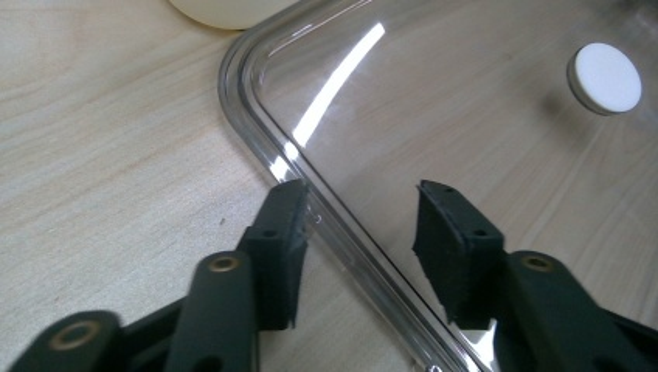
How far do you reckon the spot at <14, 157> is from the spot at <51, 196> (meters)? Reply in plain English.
Roughly 0.016 m in a straight line.

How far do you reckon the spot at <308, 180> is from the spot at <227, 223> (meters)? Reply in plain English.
Roughly 0.032 m in a straight line.

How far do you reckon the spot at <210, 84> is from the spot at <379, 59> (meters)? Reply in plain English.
Roughly 0.077 m in a straight line.

